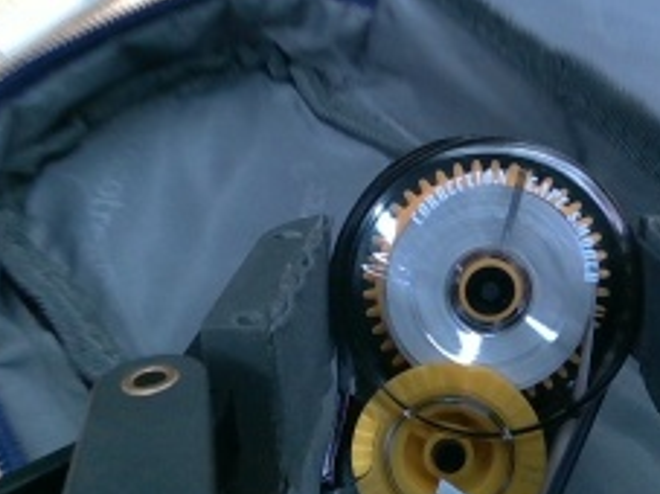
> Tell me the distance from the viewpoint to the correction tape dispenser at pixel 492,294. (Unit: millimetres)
86 millimetres.
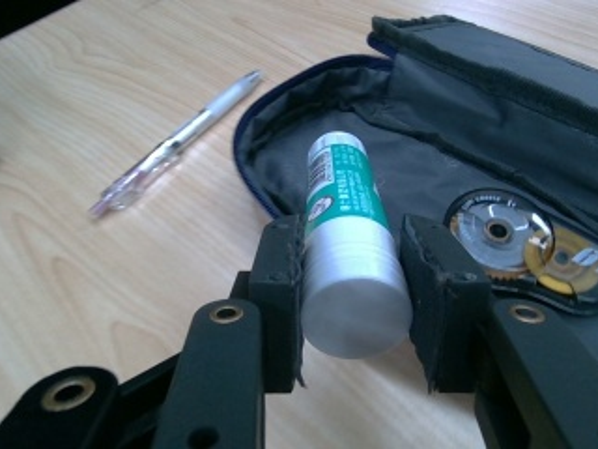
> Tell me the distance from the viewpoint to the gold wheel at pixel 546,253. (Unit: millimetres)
168 millimetres.
